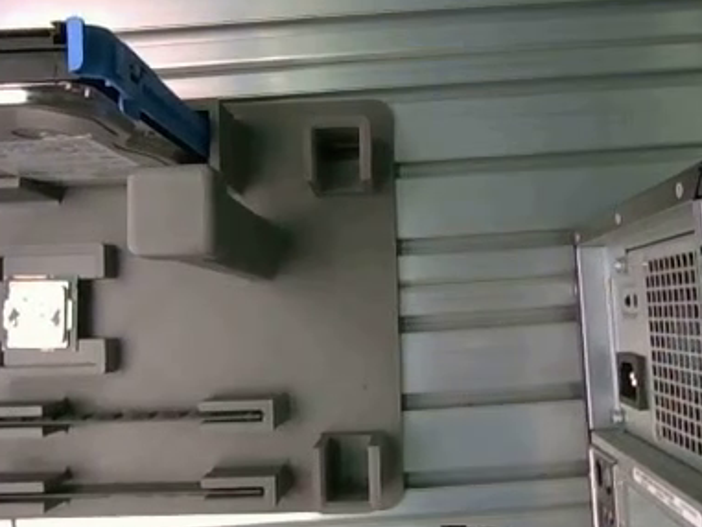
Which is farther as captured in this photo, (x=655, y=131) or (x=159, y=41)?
(x=159, y=41)

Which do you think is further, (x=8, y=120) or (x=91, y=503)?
(x=91, y=503)

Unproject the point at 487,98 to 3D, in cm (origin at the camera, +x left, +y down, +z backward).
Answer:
(-7.1, -8.6, -37.7)

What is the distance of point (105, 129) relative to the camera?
270 mm

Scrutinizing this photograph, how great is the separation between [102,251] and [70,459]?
0.107m

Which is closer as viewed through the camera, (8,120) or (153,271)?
(8,120)

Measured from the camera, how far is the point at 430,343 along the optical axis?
37.2cm

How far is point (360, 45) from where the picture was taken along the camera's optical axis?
0.385 meters

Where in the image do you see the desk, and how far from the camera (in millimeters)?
(653, 17), 372 millimeters

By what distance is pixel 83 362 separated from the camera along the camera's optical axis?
37.0 cm

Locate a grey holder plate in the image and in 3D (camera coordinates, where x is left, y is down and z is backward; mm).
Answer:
(194, 365), at (78, 52, -375)

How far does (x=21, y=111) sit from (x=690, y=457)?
26.2cm

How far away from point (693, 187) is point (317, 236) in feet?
0.674

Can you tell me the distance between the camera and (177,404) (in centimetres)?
37.5

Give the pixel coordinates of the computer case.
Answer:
(691,351)

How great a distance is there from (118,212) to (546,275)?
0.221 m

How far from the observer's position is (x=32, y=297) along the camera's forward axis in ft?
1.217

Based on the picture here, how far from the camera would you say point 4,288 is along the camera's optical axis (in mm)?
374

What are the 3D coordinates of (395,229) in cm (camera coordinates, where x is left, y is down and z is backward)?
(-2.3, -1.7, -37.4)

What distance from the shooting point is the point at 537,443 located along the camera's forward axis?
0.363 metres
